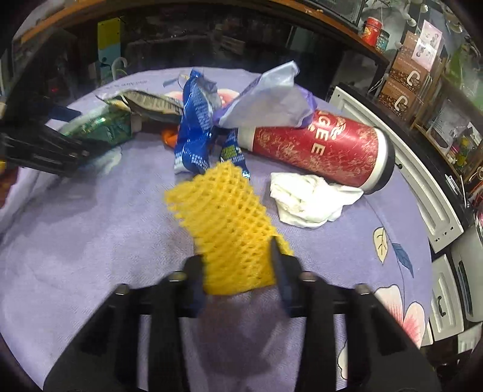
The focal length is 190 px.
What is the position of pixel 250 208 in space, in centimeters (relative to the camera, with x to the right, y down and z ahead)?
(0.6, 0.9, 12.6)

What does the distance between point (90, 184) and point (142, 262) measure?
11.2 centimetres

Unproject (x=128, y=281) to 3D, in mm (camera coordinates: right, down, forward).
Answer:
(-84, 64, 108)

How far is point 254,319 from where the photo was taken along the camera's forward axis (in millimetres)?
111

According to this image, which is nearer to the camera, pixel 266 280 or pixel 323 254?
pixel 266 280

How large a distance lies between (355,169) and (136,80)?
482mm

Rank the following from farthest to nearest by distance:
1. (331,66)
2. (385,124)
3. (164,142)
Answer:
(331,66) → (385,124) → (164,142)

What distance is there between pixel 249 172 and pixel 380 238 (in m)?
0.18

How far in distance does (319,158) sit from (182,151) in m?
0.13

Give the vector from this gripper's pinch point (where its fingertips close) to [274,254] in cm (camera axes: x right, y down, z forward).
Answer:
(1.8, -0.1, -2.3)

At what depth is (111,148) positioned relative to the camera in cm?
18.6

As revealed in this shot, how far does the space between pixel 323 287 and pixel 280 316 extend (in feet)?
0.23

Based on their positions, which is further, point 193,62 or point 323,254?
point 193,62

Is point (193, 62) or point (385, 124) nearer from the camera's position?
point (385, 124)

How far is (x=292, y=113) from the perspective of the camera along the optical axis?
0.477 ft

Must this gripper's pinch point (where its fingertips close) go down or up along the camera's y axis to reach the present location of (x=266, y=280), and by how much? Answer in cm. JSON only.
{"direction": "down", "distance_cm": 2.1}

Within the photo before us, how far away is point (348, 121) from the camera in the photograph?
0.17 meters

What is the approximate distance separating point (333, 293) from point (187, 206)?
0.321ft

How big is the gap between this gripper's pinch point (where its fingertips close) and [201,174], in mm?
65

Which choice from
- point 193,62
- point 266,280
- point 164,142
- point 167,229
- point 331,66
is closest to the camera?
point 266,280

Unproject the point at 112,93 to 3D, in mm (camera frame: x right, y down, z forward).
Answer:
(-281, -220, 285)

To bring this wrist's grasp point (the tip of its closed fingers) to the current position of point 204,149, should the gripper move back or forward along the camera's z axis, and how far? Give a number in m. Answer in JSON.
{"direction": "forward", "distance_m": 0.020}

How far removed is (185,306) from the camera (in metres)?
0.06

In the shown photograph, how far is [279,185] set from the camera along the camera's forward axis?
0.538 ft

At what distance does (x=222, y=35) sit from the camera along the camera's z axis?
1541mm

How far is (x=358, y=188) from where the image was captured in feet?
0.60

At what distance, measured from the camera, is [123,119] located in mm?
172
